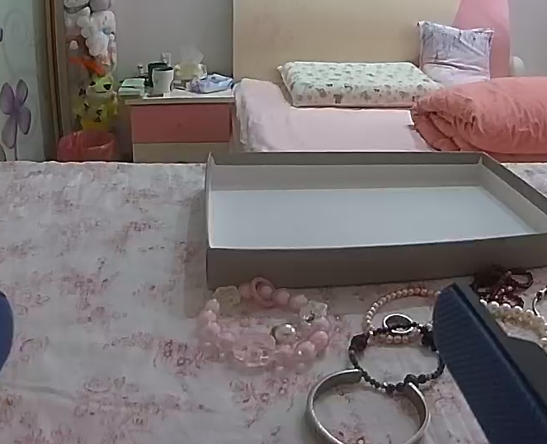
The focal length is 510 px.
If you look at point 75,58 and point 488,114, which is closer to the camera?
point 488,114

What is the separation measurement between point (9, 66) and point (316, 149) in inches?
47.92

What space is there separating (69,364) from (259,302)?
0.452ft

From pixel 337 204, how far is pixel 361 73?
71.84 inches

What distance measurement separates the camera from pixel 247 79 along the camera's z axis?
2.364 metres

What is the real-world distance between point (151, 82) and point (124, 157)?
0.371m

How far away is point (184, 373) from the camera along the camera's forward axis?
11.47 inches

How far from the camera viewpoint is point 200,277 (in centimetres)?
38.8

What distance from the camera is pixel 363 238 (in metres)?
0.451

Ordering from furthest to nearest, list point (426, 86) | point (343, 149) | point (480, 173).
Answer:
1. point (426, 86)
2. point (343, 149)
3. point (480, 173)

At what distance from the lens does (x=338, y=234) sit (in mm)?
455

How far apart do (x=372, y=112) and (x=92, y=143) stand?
1.215 m

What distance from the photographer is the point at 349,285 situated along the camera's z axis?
0.386 metres

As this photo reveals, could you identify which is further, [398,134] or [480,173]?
[398,134]

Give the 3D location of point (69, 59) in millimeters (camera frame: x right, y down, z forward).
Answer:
(-937, -733, 2113)

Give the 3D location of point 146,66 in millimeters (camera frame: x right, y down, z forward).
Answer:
(-620, -756, 2342)

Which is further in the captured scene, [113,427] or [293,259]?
[293,259]

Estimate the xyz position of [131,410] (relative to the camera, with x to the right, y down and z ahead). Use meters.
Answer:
(-0.076, 0.107, 0.261)

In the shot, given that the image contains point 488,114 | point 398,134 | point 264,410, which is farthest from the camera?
point 398,134

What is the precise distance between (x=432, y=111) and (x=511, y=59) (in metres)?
1.281

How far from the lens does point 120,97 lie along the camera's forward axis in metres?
2.122

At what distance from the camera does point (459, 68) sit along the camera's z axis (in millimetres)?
2339

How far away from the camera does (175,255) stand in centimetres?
41.5
